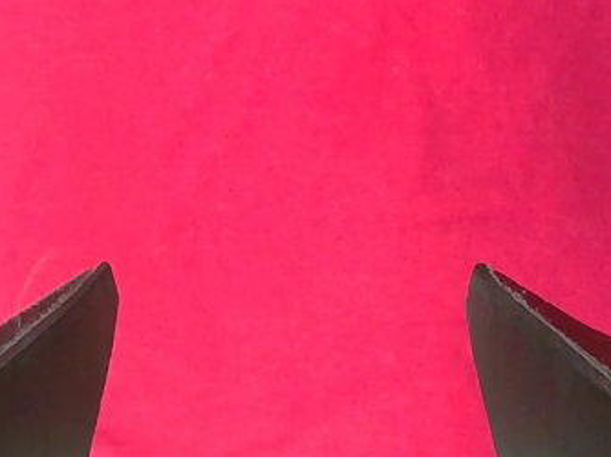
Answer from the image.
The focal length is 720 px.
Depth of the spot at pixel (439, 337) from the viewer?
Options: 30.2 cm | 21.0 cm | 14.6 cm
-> 30.2 cm
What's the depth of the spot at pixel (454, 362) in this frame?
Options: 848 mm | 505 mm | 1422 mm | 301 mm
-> 301 mm
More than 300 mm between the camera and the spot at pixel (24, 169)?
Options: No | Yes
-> Yes
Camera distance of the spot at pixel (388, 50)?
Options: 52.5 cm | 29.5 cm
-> 29.5 cm
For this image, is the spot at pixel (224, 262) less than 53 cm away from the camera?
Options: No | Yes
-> Yes
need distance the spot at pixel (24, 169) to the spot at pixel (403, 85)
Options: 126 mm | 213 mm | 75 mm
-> 213 mm
